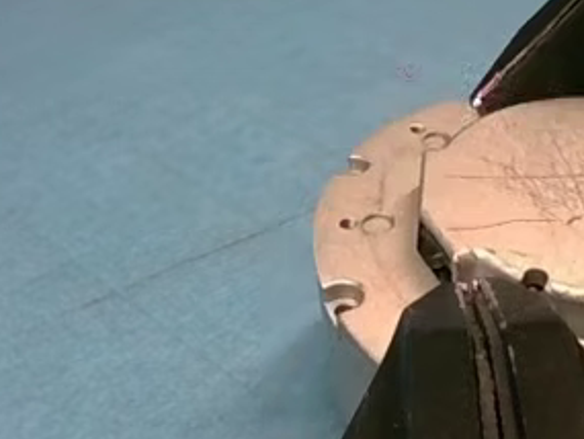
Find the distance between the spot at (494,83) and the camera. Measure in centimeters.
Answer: 15.1 cm
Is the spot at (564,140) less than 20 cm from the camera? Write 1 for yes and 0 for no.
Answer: 1
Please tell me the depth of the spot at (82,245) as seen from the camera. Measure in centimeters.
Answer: 19.9 cm
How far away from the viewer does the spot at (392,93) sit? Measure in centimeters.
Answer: 25.5 cm
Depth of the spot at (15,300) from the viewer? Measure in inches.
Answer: 7.3 in
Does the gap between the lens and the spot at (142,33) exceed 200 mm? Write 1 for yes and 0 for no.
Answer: 1
